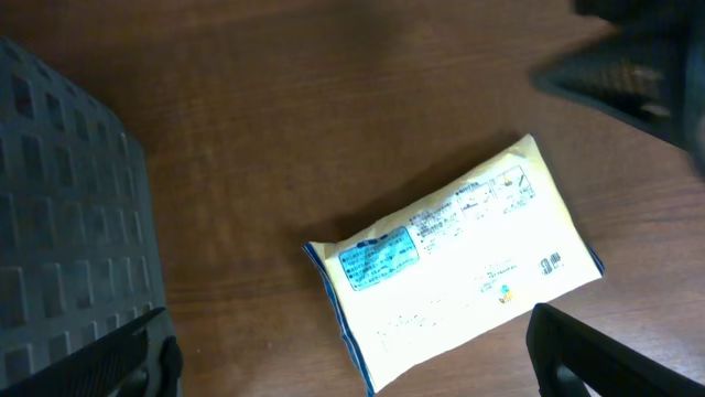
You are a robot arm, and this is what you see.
Compare the depth of point (323, 372) and point (49, 212); which is closer to the camera? Answer in a sentence.
Answer: It looks like point (49, 212) is nearer.
Please tell me the depth of point (463, 39) as seen from the camera. Tell me briefly.
Answer: Somewhere near 34.1 cm.
Point (49, 212) and point (637, 242): distance? Tell me briefly.
Answer: ~43.8 cm
Give me the direct distance from point (299, 28) to point (246, 135). Tell me briefly.
Answer: Just about 11.7 cm.
I need to know if point (637, 242) is closer than 20 cm to the camera.
Answer: no
Point (299, 28) — depth? Tell me briefly.
Answer: Roughly 34.8 cm.
